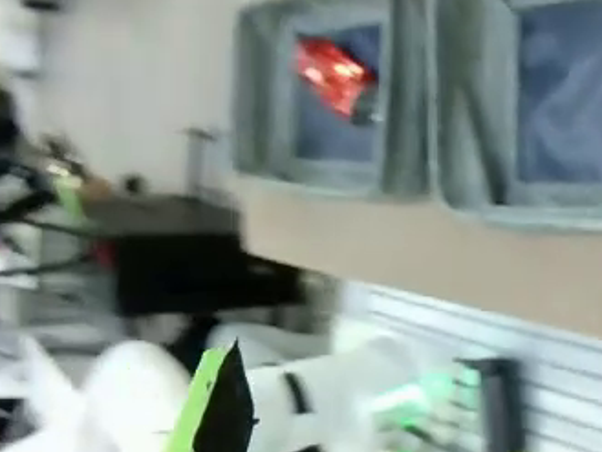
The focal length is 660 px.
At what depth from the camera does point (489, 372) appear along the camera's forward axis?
29.40 inches

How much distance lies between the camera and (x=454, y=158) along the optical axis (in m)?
0.555

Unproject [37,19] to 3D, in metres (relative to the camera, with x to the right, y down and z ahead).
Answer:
(-2.608, -1.942, 5.991)

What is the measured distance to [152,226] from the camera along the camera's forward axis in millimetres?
1986

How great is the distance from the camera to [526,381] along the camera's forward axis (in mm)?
750

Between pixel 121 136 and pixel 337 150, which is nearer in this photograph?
pixel 337 150

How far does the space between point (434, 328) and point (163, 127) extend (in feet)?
9.656

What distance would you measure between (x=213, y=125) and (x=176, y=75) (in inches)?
21.68

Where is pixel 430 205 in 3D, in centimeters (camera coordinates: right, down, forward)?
(13.0, -2.0, 66.7)

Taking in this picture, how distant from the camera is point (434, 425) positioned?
0.849 m

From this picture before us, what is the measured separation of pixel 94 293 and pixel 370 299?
123.4 cm

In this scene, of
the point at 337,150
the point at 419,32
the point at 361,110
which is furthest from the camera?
the point at 337,150

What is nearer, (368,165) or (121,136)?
(368,165)

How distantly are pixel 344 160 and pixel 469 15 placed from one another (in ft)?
0.853

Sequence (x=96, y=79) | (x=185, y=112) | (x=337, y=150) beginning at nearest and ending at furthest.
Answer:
(x=337, y=150) → (x=185, y=112) → (x=96, y=79)

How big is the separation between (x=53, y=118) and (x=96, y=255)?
166.90 inches

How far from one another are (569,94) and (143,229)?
1.575m

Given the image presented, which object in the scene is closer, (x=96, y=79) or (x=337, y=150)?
(x=337, y=150)

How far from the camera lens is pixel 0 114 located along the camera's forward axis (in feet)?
1.913

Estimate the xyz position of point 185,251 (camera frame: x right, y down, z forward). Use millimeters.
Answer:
(-345, 78, 1989)

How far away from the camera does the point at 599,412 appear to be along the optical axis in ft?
2.177

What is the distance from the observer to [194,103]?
3.258 metres

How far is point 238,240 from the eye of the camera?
216.4 cm
